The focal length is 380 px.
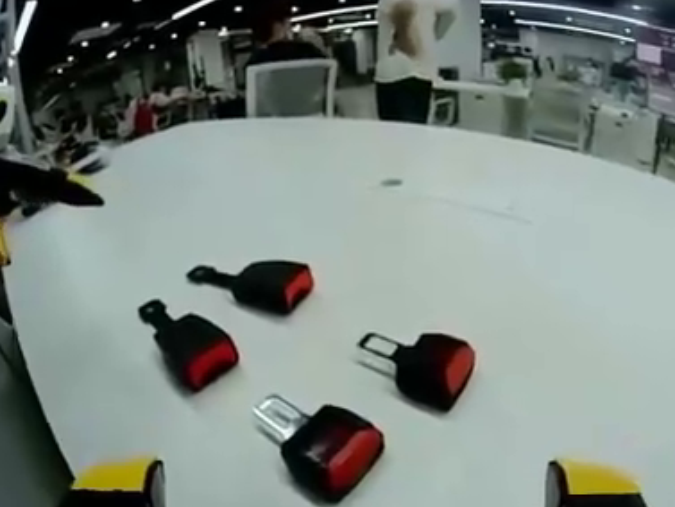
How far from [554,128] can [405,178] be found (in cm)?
449.6

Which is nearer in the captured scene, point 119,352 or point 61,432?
point 61,432

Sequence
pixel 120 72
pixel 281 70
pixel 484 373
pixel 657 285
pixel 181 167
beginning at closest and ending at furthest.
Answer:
pixel 484 373 < pixel 657 285 < pixel 181 167 < pixel 281 70 < pixel 120 72

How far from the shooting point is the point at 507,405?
24.9 cm

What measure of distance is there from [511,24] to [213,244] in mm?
6014

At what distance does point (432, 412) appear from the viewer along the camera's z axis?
9.88 inches

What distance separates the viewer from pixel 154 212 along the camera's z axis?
2.201ft

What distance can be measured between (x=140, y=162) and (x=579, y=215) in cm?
128.9

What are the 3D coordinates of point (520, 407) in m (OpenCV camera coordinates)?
(0.139, 0.112, 0.246)

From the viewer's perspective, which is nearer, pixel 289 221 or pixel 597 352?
pixel 597 352

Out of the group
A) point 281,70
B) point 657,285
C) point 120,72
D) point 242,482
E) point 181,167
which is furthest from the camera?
point 120,72

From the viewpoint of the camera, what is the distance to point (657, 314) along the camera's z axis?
32.9 cm

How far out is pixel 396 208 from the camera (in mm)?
601

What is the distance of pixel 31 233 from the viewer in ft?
2.304

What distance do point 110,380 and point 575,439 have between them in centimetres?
39.5

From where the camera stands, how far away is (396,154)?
926 millimetres

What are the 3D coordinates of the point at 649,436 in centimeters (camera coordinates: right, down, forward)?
(24.7, 13.2, 19.6)

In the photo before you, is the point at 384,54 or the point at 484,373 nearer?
the point at 484,373

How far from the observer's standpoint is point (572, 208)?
62.1 cm

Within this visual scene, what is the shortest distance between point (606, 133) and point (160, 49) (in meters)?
6.621

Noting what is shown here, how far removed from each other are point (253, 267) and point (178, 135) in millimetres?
1447

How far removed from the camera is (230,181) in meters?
0.776

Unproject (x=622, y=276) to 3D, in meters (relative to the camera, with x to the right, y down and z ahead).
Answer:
(0.381, 0.017, 0.406)
